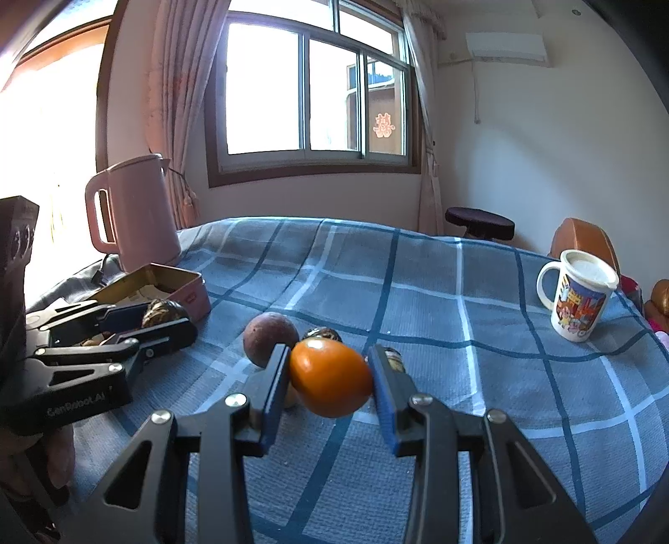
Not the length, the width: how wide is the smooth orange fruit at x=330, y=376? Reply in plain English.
Looks like 3.1 cm.
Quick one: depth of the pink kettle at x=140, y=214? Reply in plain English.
Looks like 36.4 cm.
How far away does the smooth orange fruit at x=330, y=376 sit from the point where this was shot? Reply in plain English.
The smooth orange fruit at x=330, y=376 sits about 9.6 cm away.
